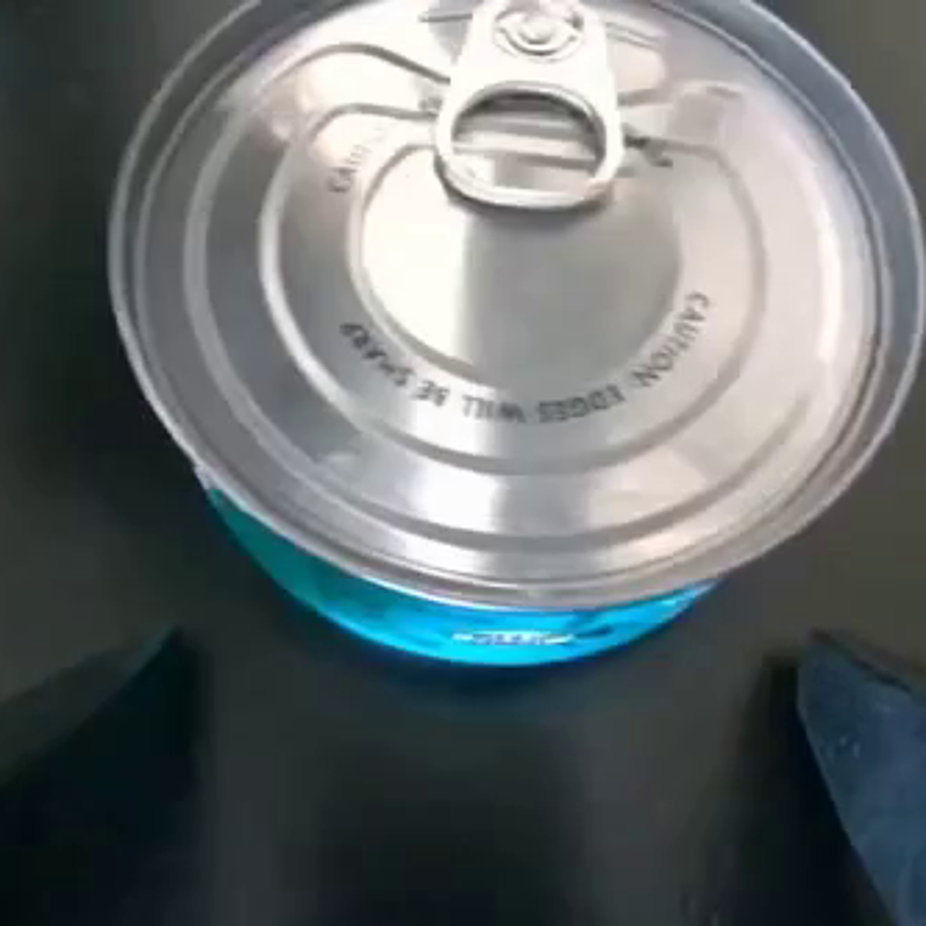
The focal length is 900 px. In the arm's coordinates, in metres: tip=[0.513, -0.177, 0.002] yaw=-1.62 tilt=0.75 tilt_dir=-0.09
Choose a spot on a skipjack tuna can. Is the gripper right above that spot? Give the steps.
Skipjack tuna can: pixel (524, 318)
Where the gripper would land: (497, 665)
Error right in the image: about -0.001 m
Error up in the image: about 0.024 m
Image right, in the arm's axes = (cos(yaw), sin(yaw)) = (cos(-1.62), sin(-1.62)) = (-0.049, -0.999)
Image up, in the arm's axes = (-sin(yaw), cos(yaw)) = (0.999, -0.049)
Move = error right * image right + error up * image up = -0.001 * (-0.049, -0.999) + 0.024 * (0.999, -0.049) = (0.024, 0.000) m
Goal = tip + move = (0.513, -0.177) + (0.024, 0.000) = (0.537, -0.177) m
Distance to move = sqrt(0.024^2 + 0.000^2) = 0.024 m
Lined up (within 0.02 m)? 0.024 >= 0.02, so no
